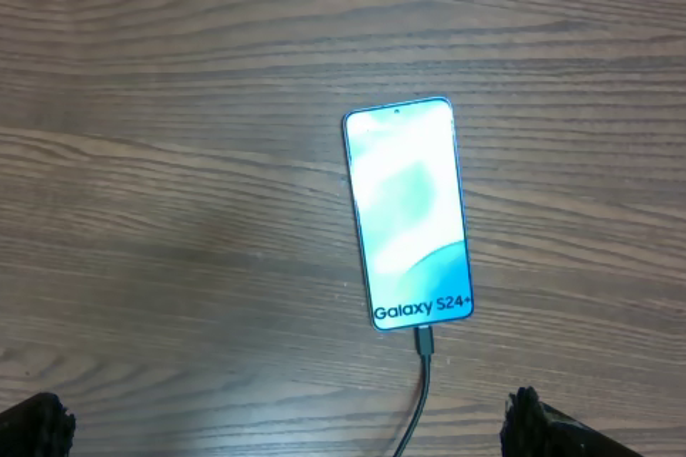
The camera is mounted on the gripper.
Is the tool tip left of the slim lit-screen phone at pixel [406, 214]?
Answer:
Yes
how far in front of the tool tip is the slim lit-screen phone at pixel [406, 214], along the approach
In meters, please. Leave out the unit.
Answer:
0.236
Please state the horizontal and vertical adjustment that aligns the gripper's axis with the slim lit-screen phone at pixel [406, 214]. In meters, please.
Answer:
0.080 right, then 0.044 down
